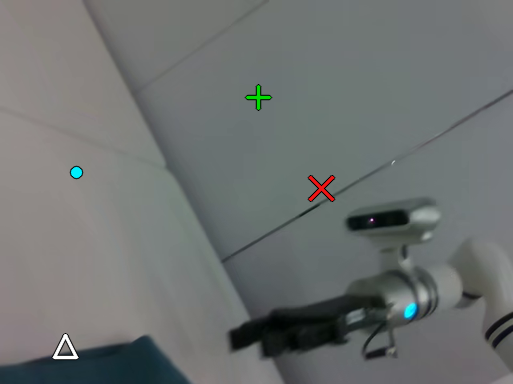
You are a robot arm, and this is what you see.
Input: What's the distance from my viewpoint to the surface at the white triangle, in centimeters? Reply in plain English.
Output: I'd estimate 40.1 cm.
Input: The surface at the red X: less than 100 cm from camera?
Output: yes
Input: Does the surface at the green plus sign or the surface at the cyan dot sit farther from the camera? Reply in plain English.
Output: The surface at the green plus sign is farther.
